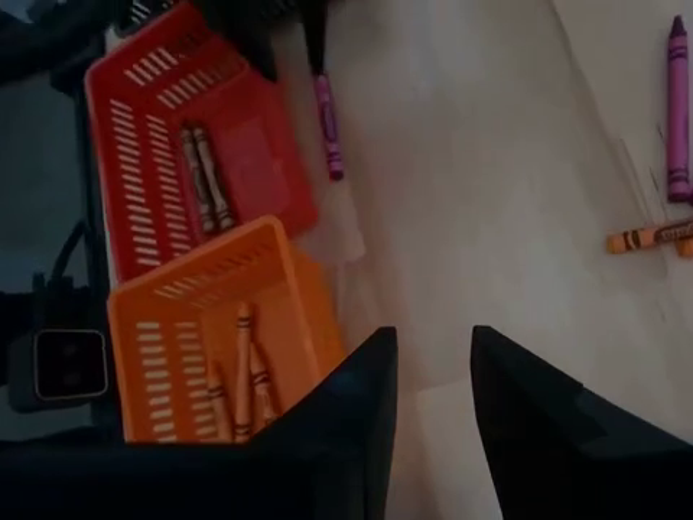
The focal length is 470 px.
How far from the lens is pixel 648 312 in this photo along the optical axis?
202mm

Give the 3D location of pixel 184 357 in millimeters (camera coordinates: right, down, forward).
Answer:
(-94, 57, 283)

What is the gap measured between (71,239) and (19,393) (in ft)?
0.40

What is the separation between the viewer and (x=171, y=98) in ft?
1.09

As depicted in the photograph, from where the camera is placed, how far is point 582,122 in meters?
0.23

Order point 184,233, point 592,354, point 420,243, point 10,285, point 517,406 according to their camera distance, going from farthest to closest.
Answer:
point 10,285 > point 184,233 > point 420,243 > point 592,354 > point 517,406

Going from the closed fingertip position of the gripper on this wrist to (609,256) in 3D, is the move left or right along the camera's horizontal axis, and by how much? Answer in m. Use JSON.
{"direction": "right", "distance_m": 0.105}

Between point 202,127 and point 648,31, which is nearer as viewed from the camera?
point 648,31

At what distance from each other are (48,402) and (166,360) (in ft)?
0.26

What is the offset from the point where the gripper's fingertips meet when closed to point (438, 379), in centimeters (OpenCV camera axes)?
(2.7, 4.2, 13.0)

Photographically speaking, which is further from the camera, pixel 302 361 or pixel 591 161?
pixel 302 361

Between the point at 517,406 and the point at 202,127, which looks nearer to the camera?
the point at 517,406

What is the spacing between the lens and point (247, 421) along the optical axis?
270mm

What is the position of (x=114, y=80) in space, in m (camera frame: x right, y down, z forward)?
(-0.147, -0.115, 0.314)

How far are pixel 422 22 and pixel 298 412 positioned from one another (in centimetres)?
27.3

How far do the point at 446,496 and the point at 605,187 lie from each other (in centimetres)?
17.0

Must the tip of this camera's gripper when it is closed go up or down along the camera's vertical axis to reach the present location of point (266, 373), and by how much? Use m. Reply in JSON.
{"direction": "down", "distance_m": 0.046}

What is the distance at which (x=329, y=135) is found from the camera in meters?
0.28

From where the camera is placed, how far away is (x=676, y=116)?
0.20 m

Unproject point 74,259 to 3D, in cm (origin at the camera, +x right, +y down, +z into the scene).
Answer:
(-19.4, 0.0, 35.5)

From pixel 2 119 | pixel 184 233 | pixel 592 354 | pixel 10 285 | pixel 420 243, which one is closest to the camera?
pixel 592 354

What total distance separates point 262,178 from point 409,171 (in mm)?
98

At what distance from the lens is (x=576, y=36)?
23.7 cm

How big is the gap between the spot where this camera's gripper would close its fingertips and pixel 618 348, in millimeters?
144

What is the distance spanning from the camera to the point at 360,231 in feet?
0.89

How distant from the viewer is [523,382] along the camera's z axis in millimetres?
74

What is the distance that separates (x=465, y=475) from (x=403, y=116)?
0.20 meters
